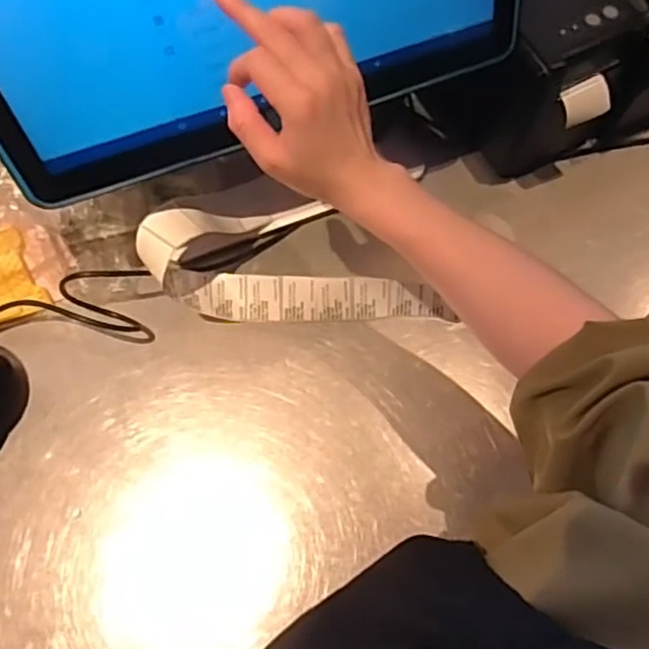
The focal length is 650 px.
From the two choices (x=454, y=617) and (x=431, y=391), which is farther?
(x=431, y=391)

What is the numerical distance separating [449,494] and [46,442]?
33.9 centimetres

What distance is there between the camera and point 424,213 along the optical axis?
0.398 meters

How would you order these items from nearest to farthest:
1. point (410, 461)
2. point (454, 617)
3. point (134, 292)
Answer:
point (454, 617), point (410, 461), point (134, 292)

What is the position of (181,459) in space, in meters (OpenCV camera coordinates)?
(-0.120, 0.116, 0.558)

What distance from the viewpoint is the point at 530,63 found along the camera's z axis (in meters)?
0.520

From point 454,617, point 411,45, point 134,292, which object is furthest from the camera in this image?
point 134,292

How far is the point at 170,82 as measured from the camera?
438mm

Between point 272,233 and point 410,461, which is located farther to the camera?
point 272,233

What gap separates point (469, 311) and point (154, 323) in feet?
1.019

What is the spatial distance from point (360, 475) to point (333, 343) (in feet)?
0.381

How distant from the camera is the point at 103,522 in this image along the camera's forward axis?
1.748ft

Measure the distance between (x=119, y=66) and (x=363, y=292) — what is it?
0.856ft

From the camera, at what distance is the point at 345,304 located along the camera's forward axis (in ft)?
1.881

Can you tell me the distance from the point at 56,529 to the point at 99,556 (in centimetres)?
4.1

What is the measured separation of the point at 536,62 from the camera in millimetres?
505

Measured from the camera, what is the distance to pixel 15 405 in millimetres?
557

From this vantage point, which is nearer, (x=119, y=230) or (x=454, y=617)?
(x=454, y=617)

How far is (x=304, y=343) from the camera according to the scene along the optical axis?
578 mm

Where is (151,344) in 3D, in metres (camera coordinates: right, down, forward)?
(-0.151, 0.018, 0.582)

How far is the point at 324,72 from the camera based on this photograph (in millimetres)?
381

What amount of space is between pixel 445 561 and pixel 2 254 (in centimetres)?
45.2

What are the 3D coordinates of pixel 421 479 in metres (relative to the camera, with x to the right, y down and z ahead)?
(0.081, 0.129, 0.531)
